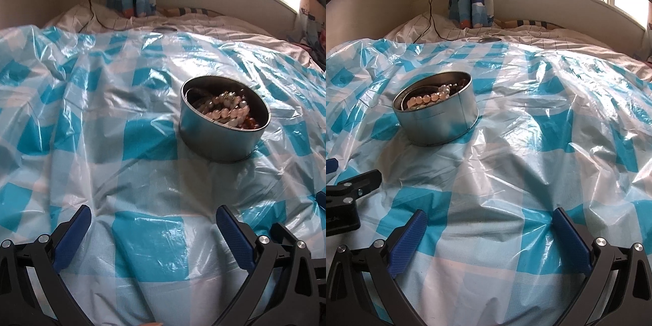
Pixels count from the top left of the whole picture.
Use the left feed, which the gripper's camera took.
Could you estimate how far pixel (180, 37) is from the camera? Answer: Maybe 383 millimetres.
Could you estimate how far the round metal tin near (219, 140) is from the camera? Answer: Maybe 131 millimetres.
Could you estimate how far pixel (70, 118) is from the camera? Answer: Maybe 156 millimetres.
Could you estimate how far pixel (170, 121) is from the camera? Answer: Maybe 174 millimetres.
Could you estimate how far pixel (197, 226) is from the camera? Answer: Maybe 113 millimetres.
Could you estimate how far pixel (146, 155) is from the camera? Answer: Maybe 153 millimetres.
